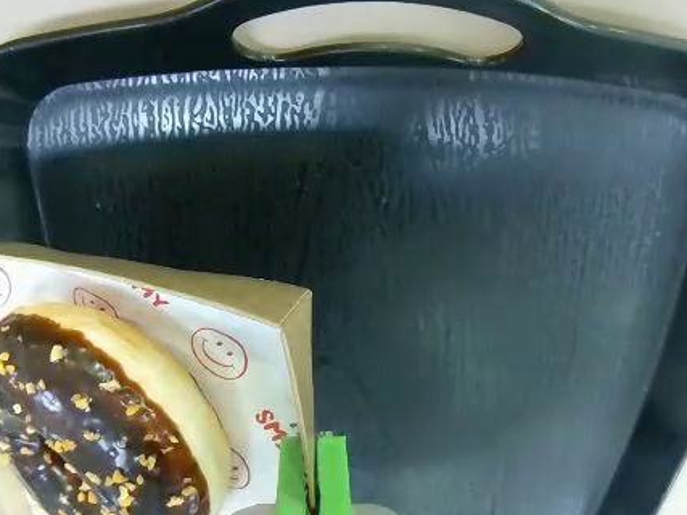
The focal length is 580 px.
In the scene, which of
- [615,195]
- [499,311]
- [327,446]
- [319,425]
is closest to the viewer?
[327,446]

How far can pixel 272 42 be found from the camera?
173 mm

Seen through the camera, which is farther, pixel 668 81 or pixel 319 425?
pixel 319 425

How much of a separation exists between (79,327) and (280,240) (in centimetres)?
8.4

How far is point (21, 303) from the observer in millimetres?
149

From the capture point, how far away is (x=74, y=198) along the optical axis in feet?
0.648

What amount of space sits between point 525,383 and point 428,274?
0.067m

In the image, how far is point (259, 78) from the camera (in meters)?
0.180

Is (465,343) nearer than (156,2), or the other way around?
(156,2)

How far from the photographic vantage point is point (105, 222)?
201 millimetres

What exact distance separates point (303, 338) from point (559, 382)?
5.32 inches

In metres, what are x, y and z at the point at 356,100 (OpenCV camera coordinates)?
(0.005, -0.050, 0.182)

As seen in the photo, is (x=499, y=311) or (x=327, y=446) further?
(x=499, y=311)

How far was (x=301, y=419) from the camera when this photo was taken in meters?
0.137

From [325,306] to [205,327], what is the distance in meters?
0.082

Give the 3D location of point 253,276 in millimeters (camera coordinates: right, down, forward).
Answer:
(-33, 7, 210)

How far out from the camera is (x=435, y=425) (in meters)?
0.240

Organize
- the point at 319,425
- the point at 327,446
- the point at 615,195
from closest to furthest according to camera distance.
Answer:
the point at 327,446 → the point at 615,195 → the point at 319,425

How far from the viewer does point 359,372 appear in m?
0.227

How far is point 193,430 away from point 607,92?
0.166 meters

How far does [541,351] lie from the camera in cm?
22.3

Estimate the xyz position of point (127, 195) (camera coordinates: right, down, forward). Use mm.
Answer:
(-76, -23, 197)

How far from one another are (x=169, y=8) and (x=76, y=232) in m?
0.090
